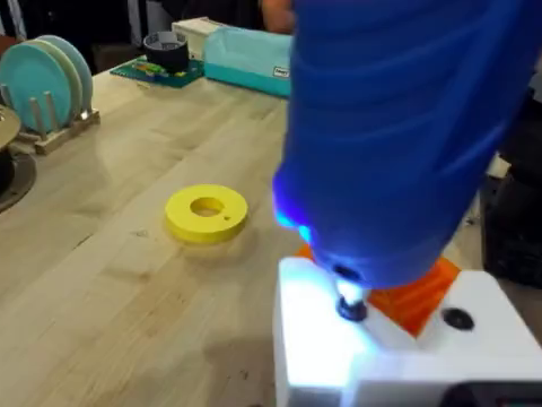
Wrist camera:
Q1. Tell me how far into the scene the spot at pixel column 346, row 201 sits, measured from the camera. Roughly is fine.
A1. Maybe 0.11 metres.

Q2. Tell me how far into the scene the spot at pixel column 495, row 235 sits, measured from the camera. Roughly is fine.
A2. Maybe 0.45 metres.

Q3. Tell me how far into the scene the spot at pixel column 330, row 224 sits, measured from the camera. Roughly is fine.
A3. Maybe 0.12 metres.

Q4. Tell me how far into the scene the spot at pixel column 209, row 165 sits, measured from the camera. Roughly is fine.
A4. Maybe 0.55 metres.

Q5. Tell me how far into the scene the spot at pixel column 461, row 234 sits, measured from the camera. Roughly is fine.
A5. Maybe 0.47 metres.

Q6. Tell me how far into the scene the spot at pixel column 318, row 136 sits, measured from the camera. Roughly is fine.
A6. Maybe 0.10 metres.

